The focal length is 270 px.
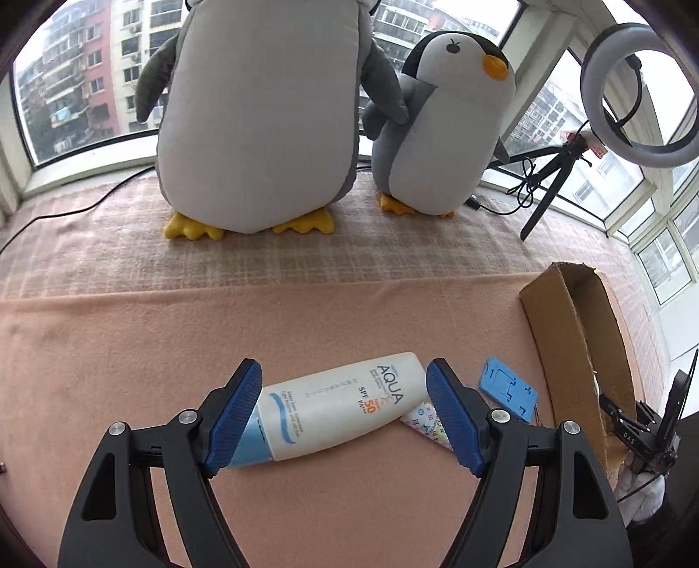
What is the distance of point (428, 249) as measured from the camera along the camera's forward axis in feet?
0.862

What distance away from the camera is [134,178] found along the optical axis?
21.0cm

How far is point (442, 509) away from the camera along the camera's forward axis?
0.141m

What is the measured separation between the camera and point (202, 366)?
0.504 feet

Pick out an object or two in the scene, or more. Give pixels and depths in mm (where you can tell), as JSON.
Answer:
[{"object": "open brown cardboard box", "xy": [568, 332], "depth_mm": 197}, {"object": "white patterned lighter", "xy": [426, 422], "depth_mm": 165}, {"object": "pink fleece blanket", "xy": [131, 350], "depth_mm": 141}, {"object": "black tripod", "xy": [566, 161]}, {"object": "flat blue plastic phone stand", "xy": [507, 389], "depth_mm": 199}]

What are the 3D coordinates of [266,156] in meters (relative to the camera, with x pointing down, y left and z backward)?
(-0.088, 0.051, -0.155)

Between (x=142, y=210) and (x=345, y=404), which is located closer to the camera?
(x=345, y=404)

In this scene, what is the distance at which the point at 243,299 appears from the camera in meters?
0.184

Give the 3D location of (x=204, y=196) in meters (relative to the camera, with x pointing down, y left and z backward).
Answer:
(-0.069, 0.102, -0.167)

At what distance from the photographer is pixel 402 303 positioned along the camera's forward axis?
219 millimetres

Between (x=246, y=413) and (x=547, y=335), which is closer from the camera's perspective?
(x=246, y=413)

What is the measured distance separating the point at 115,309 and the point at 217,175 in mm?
126

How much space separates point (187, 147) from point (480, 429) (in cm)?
20.8

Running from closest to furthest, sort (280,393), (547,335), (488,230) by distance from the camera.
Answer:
1. (280,393)
2. (547,335)
3. (488,230)

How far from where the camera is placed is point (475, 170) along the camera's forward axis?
0.231m

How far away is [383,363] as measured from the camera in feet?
0.548

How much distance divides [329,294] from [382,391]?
0.280 ft

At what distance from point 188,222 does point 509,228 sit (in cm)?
40.6
